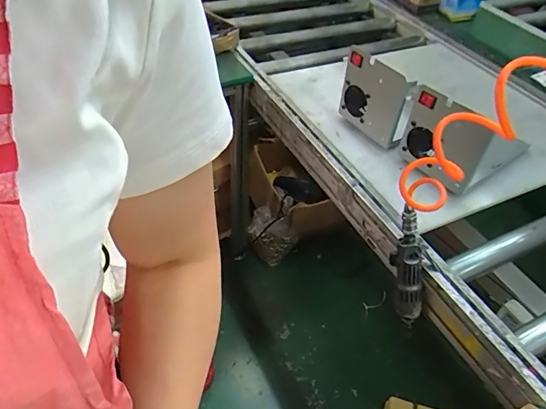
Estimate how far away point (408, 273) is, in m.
0.69
